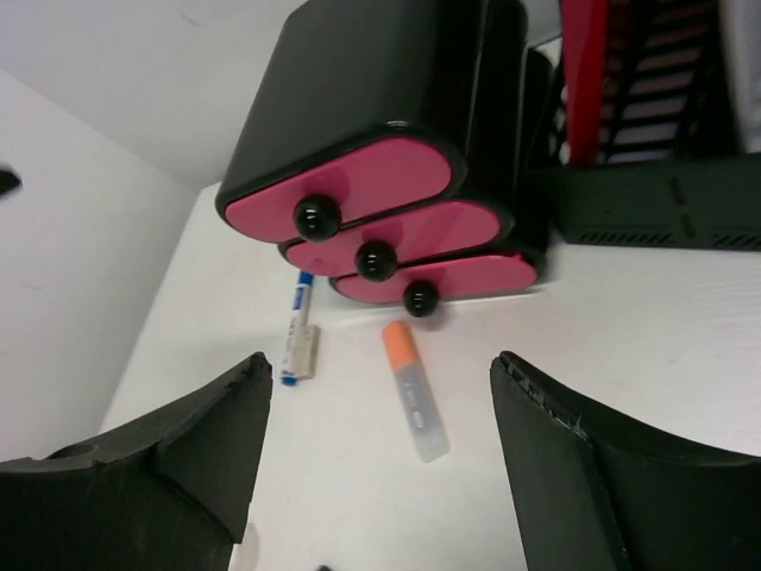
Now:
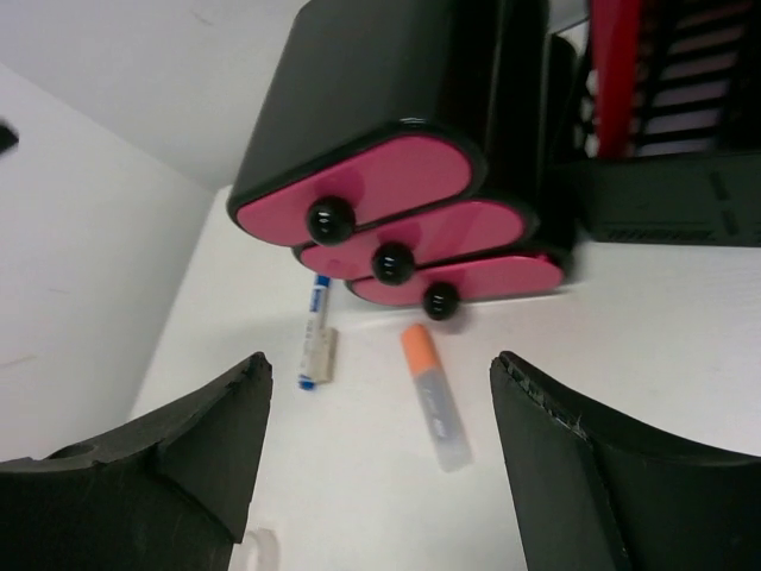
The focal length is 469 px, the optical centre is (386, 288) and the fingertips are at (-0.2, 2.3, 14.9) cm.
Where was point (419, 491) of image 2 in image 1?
[398, 482]
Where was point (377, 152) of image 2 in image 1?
[363, 153]
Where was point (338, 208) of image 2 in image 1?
[325, 205]
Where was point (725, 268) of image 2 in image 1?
[684, 268]
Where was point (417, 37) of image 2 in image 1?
[404, 45]
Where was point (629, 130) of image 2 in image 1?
[598, 140]
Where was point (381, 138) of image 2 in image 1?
[366, 139]
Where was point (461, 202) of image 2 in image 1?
[443, 202]
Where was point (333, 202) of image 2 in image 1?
[320, 200]
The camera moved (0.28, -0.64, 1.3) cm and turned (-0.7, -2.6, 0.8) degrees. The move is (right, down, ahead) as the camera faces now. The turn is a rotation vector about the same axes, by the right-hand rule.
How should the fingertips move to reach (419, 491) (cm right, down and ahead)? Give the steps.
In image 1: (398, 482)
Lens distortion: small
Without the rotation = (398, 482) rotated by (0.7, 2.6, -0.8) degrees = (422, 475)
Shift in y = 475 - 491 = -16 px
Pixels from centre = 475 - 288 = 187 px
Depth = (focal length * move down - pixels from centre * move ahead) / shift = (469 * (-0.64) - 187 * 1.3) / (-16) = (-300.16 - 243.1) / (-16) = -543.26 / (-16) = 34.0 cm
Right of the camera = (x - centre x) * depth / focal length = (419 - 386) * 34.0 / 469 = 2.4 cm
Down from the camera = (y - centre y) * depth / focal length = (491 - 288) * 34.0 / 469 = 14.7 cm
From the fingertips = (right, down, depth) - fingertips = (2.4, 14.7, 34.0) - (-0.2, 2.3, 14.9) = (2.6, 12.4, 19.1) cm
Would closing now pinch that exact spot? no
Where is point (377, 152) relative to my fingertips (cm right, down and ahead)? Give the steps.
In image 1: (363, 153)
Lens distortion: small
Without the rotation = (363, 153) rotated by (0.7, 2.6, -0.8) degrees = (382, 147)
Shift in x = 382 - 377 = 5 px, too small to triangulate
Depth ~ 23.5 cm
Right of the camera = (x - centre x) * depth / focal length = (377 - 386) * 23.5 / 469 = -0.5 cm
Down from the camera = (y - centre y) * depth / focal length = (152 - 288) * 23.5 / 469 = -6.8 cm
From the fingertips = (right, down, depth) - fingertips = (-0.5, -6.8, 23.5) - (-0.2, 2.3, 14.9) = (-0.3, -9.1, 8.6) cm
Would closing now pinch that exact spot? no
